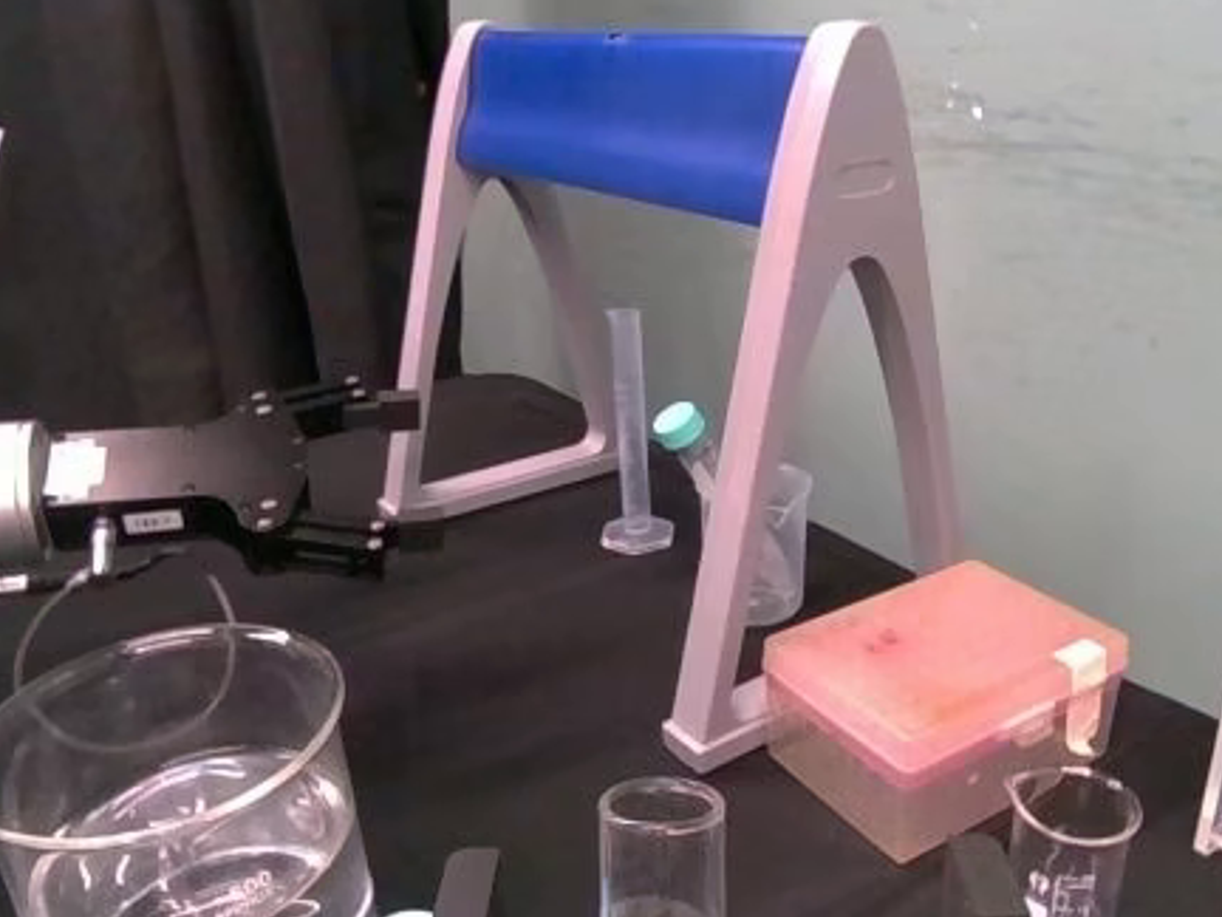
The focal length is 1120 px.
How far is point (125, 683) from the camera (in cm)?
31.2
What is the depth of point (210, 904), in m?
0.27
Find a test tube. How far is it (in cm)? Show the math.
Pixel: (637, 533)
Edge pixels: (636, 309), (636, 553)
Apparent size = 553 - 309 = 244 px
Actual size ~ 13.5 cm
Depth = focal length * actual size / apparent size = 1120 * 13.5 / 244 = 62.0 cm
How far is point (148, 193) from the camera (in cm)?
110.2
